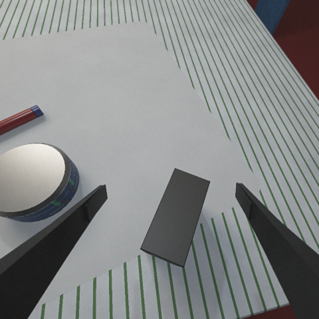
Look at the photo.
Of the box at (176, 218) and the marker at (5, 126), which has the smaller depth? box
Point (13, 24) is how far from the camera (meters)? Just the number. 0.404
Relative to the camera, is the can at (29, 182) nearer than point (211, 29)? yes
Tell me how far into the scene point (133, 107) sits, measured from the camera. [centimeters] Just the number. 30.5
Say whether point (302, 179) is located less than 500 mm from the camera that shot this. yes
